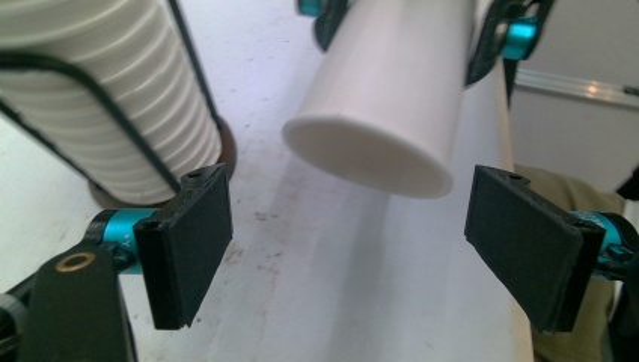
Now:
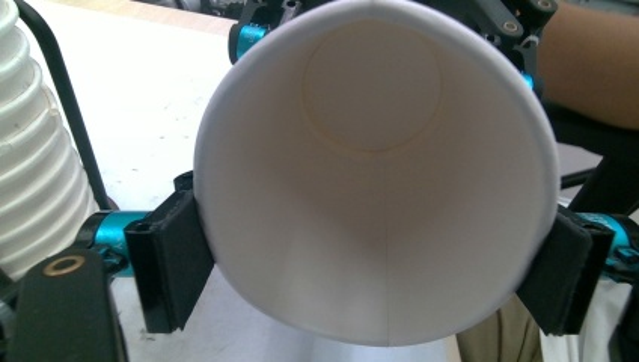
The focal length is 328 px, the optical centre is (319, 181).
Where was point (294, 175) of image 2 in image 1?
hidden
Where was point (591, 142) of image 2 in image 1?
out of view
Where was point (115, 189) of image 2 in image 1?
[220, 107]
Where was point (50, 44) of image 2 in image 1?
out of view
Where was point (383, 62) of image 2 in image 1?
out of view
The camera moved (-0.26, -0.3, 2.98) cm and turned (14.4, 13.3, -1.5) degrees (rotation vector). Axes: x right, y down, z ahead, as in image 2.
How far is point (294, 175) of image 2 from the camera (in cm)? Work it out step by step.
In image 1: hidden, so can't triangulate
Estimated depth ≈ 12.8 cm
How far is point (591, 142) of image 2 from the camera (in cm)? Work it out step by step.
In image 1: out of view, so can't triangulate
Estimated depth ≈ 33.9 cm
